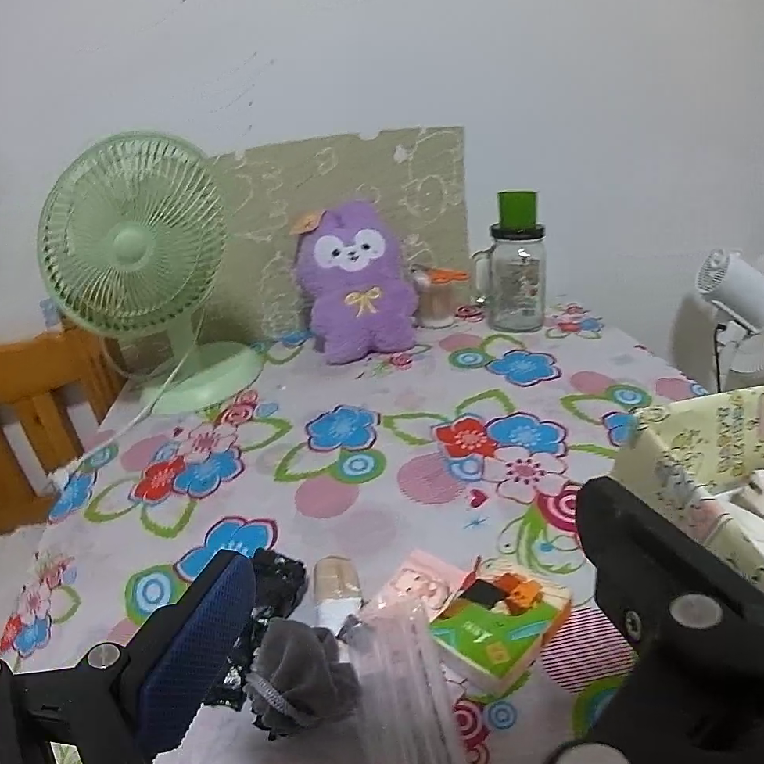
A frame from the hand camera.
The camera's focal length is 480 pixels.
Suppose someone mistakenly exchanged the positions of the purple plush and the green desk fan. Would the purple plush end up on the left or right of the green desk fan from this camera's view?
left

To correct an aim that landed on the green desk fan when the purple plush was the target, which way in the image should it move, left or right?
right

